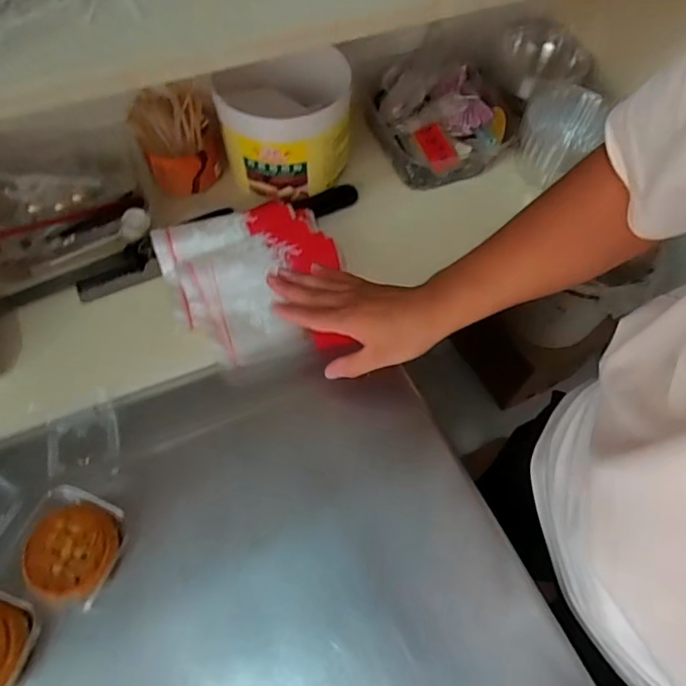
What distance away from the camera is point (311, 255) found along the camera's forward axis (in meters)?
0.521

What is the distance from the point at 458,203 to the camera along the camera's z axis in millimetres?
613

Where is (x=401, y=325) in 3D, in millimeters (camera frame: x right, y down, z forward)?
(50, -15, 429)

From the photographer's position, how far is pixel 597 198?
1.118ft

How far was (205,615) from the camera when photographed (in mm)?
412

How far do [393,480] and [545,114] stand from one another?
479 millimetres

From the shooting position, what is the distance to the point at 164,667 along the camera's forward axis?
0.389 metres

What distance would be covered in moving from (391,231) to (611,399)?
323mm

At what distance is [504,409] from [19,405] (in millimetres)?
1138

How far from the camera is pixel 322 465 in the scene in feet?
1.673

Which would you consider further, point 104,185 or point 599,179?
point 104,185

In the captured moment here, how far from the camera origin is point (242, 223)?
52.9cm

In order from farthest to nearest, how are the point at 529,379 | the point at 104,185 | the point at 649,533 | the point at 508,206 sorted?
the point at 529,379
the point at 508,206
the point at 104,185
the point at 649,533

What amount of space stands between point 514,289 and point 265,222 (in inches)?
10.59

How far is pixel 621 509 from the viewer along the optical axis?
0.965 feet

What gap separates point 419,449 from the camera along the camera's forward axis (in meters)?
0.522

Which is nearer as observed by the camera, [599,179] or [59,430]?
[599,179]

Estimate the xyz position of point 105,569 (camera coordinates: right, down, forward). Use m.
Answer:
(-0.188, 0.179, 0.397)

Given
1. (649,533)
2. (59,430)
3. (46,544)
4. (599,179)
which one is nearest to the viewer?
(649,533)

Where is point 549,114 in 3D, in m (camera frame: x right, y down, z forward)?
(0.256, -0.283, 0.621)

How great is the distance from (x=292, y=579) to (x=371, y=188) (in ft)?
1.418

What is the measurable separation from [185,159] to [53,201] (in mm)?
145

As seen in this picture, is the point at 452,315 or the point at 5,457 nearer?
the point at 452,315
